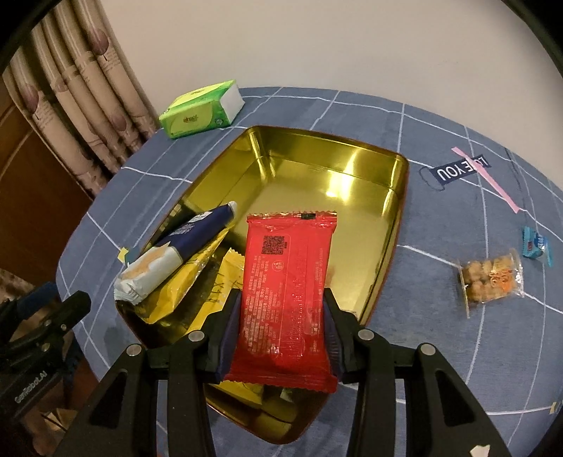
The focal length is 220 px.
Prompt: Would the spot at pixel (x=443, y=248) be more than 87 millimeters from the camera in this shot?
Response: Yes

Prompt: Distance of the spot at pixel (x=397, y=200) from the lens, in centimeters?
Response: 18.8 centimeters

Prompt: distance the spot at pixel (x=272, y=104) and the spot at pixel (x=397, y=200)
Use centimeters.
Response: 28.5 centimeters

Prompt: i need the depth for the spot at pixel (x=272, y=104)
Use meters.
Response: 0.337 meters

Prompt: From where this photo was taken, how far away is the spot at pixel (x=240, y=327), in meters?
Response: 0.105 meters

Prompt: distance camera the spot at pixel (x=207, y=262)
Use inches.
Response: 6.1 inches

